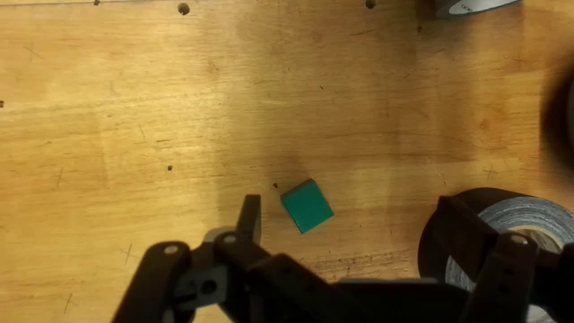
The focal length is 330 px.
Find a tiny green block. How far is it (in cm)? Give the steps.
Location: (306, 204)
Opposite edges: (295, 186), (318, 224)
Apparent size = sqrt((318 - 295)**2 + (224 - 186)**2) = 44 px
Real size ~ 3.7 cm
Depth = focal length * real size / apparent size = 330 * 3.7 / 44 = 27.8 cm
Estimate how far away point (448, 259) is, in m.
0.26
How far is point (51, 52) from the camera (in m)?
0.27
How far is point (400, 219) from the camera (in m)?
0.30
